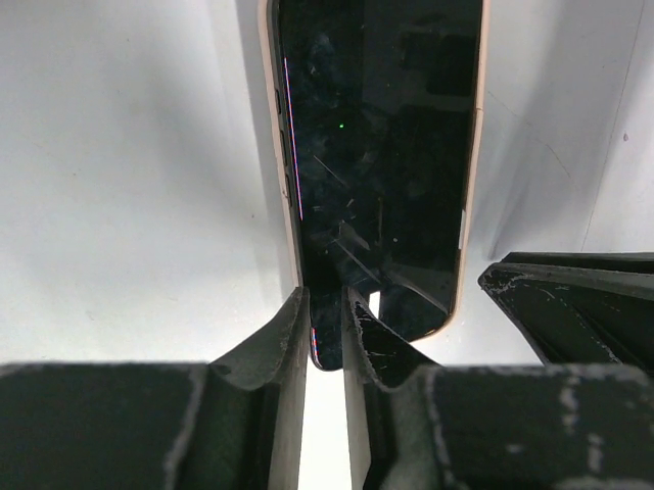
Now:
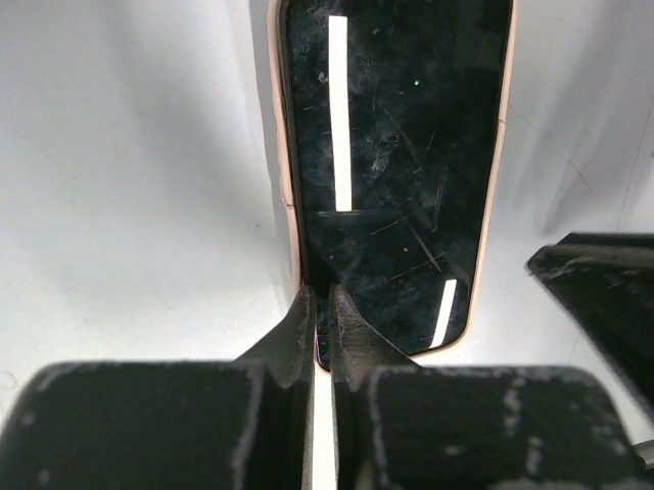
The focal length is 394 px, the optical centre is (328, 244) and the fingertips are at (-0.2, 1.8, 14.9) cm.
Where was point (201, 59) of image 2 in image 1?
[192, 56]
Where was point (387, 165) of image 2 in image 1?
[377, 157]
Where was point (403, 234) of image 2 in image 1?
[392, 224]
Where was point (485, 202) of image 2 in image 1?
[467, 190]
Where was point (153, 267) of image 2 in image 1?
[153, 259]
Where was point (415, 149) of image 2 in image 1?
[401, 140]
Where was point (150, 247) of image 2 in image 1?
[150, 239]
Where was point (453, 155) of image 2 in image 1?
[435, 145]
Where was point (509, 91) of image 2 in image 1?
[485, 79]
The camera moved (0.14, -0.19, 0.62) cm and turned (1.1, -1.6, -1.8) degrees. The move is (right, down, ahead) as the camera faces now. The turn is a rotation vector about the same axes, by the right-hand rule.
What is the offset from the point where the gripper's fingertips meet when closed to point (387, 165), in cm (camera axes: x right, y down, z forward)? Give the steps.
Same point in image 1: (377, 157)
Lens distortion: small
With the camera's turn undone = (377, 157) rotated by (-1.1, 1.6, 1.8) degrees = (391, 166)
Parallax in x = 391 − 387 = 4 px, too small to triangulate
Depth ≈ 13.0 cm
Right of the camera = (x − centre x) × depth / focal length = (387 − 328) × 13.0 / 394 = 1.9 cm
Down from the camera = (y − centre y) × depth / focal length = (165 − 244) × 13.0 / 394 = -2.6 cm
From the fingertips = (right, down, depth) − fingertips = (1.9, -2.6, 13.0) − (-0.2, 1.8, 14.9) = (2.1, -4.4, -1.9) cm
If I closed now, would that point be between the fingertips? no
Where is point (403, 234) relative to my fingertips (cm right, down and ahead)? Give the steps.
Same point in image 1: (392, 224)
Lens distortion: small
With the camera's turn undone = (392, 224) rotated by (-1.1, 1.6, 1.8) degrees = (404, 234)
Parallax in x = 404 − 403 = 1 px, too small to triangulate
Depth ≈ 14.4 cm
Right of the camera = (x − centre x) × depth / focal length = (403 − 328) × 14.4 / 394 = 2.7 cm
Down from the camera = (y − centre y) × depth / focal length = (234 − 244) × 14.4 / 394 = -0.4 cm
From the fingertips = (right, down, depth) − fingertips = (2.7, -0.4, 14.4) − (-0.2, 1.8, 14.9) = (2.9, -2.2, -0.5) cm
If I closed now, would that point be between the fingertips? maybe
